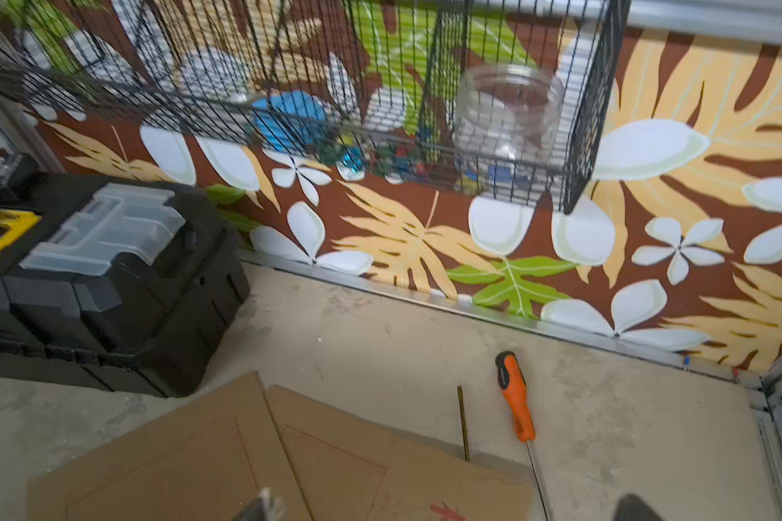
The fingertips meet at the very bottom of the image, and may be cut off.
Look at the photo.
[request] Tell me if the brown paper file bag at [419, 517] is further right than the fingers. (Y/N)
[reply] N
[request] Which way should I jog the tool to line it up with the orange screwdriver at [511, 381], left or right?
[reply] Right
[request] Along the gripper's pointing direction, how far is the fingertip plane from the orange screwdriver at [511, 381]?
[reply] 32.6 cm
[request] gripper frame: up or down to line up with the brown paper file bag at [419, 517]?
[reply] Down
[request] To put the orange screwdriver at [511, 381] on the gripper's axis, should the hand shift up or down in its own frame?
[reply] Down
